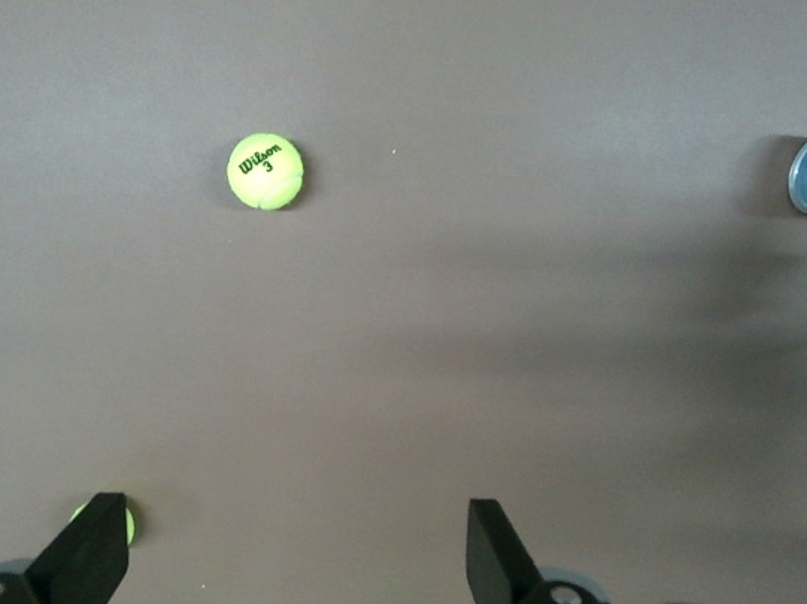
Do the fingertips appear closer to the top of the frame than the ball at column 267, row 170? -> No.
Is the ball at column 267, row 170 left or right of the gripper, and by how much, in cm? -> Looks like 4.9 centimetres to the left.
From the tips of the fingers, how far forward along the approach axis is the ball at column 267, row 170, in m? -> Estimated 0.357 metres.
